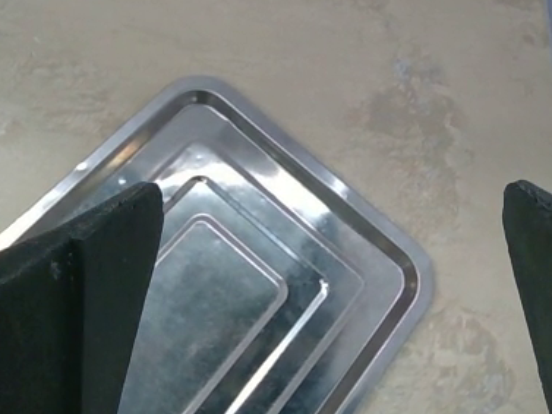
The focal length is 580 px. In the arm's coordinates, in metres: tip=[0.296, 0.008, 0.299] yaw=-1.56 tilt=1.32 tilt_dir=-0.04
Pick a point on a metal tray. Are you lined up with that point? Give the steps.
Metal tray: at (289, 291)
Where the gripper would land if lowered straight down: (254, 317)
Gap right in the picture ≈ 0.023 m
Gap up in the picture ≈ 0.018 m
Picture right, in the arm's axes = (cos(yaw), sin(yaw)) = (cos(-1.56), sin(-1.56)) = (0.011, -1.000)
Picture up, in the arm's axes = (-sin(yaw), cos(yaw)) = (1.000, 0.011)
Move = gap right · picture right + gap up · picture up = 0.023 · (0.011, -1.000) + 0.018 · (1.000, 0.011) = (0.018, -0.023) m
Goal = tip + move = (0.296, 0.008) + (0.018, -0.023) = (0.314, -0.015) m
Distance to move = √(0.018² + (-0.023)²) = 0.029 m
Lined up (within 0.02 m)? 0.029 ≥ 0.02, so no
